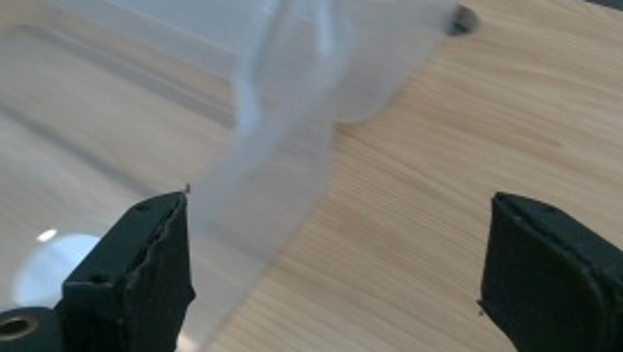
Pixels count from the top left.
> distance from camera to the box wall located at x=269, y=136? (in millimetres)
179 millimetres
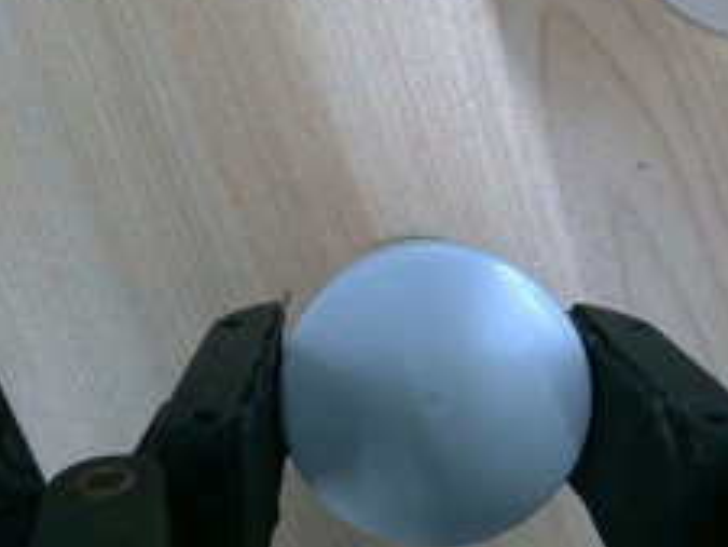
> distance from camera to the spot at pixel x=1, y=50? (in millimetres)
142 millimetres
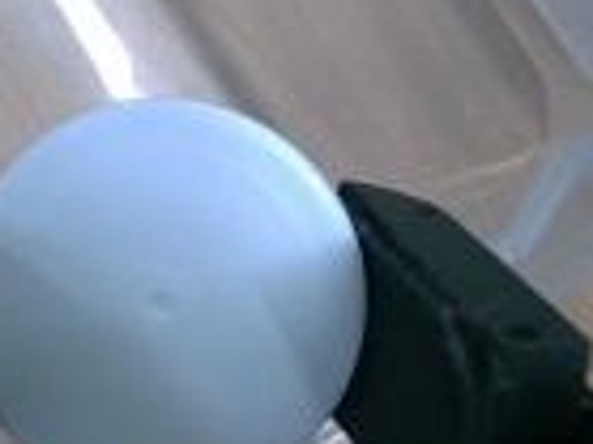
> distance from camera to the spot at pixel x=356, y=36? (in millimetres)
277 millimetres
